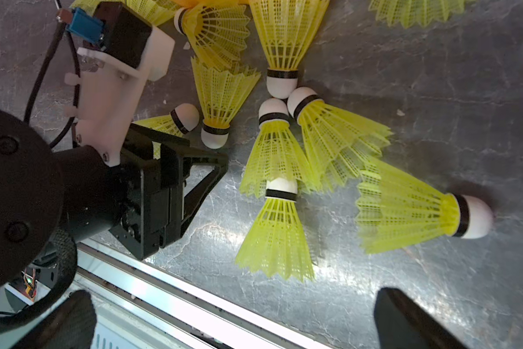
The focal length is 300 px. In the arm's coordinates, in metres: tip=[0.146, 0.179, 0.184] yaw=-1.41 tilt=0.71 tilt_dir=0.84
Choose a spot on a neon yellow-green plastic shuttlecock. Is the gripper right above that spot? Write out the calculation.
Neon yellow-green plastic shuttlecock: at (275, 247)
Where the gripper would land: (333, 218)
Offset right in the picture ≈ -0.036 m
Offset up in the picture ≈ -0.016 m
Picture right, in the arm's axes = (cos(yaw), sin(yaw)) = (cos(-1.41), sin(-1.41)) = (0.160, -0.987)
Picture up, in the arm's axes = (-sin(yaw), cos(yaw)) = (0.987, 0.160)
Move = offset right × picture right + offset up × picture up = -0.036 × (0.160, -0.987) + (-0.016) × (0.987, 0.160) = (-0.022, 0.033) m
Target = tip + move = (0.146, 0.179) + (-0.022, 0.033) = (0.124, 0.212) m
Length of the move = √((-0.022)² + 0.033²) = 0.040 m
Lined up (within 0.02 m)? 0.040 ≥ 0.02, so no
